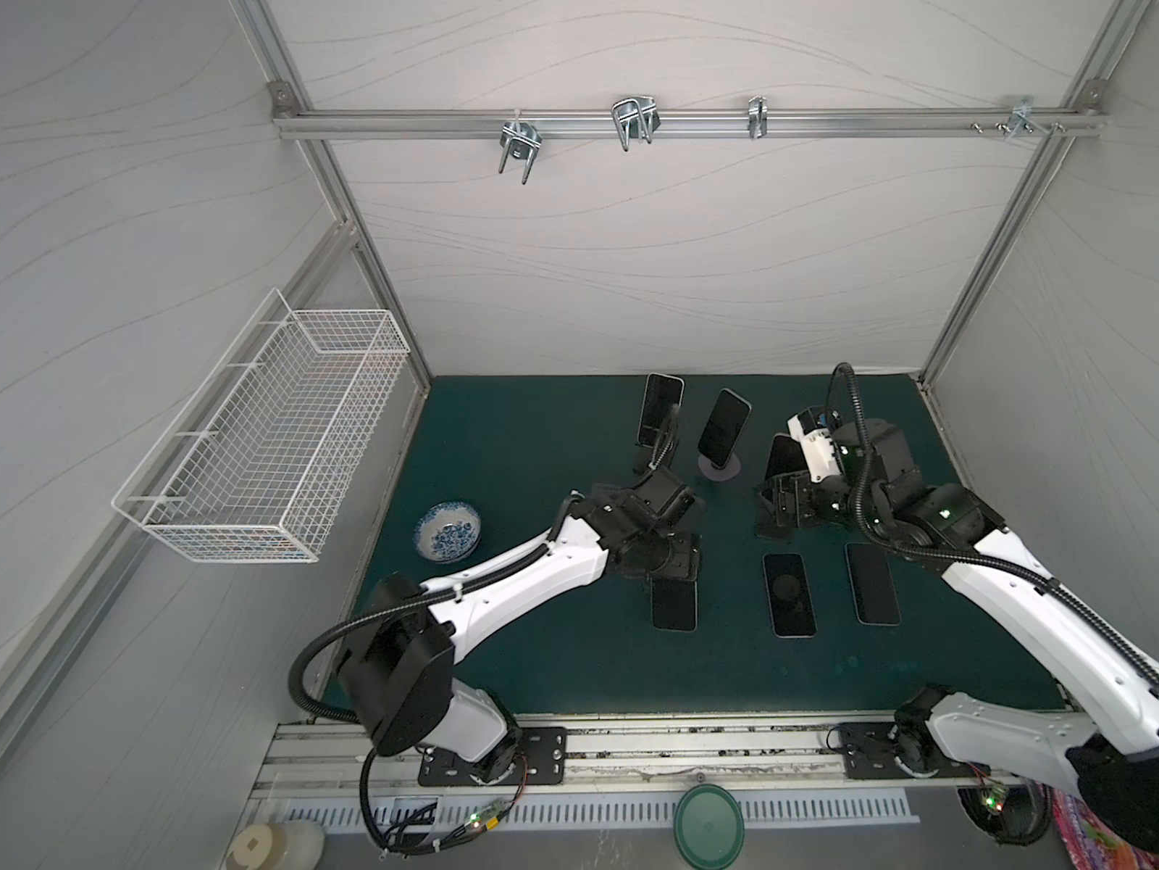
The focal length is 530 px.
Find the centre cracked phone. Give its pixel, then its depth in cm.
(792, 607), 88.6 cm
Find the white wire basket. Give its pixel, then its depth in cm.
(259, 464), 69.4 cm
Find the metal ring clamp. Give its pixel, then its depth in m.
(758, 125), 0.800 m
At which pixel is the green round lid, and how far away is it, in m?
(709, 820), 0.620 m
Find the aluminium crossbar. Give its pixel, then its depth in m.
(989, 122), 0.817 m
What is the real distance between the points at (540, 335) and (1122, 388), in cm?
102.2
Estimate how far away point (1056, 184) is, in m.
0.90
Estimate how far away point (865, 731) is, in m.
0.77
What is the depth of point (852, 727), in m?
0.77
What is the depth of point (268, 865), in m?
0.60
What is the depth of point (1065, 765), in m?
0.48
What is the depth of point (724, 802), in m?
0.63
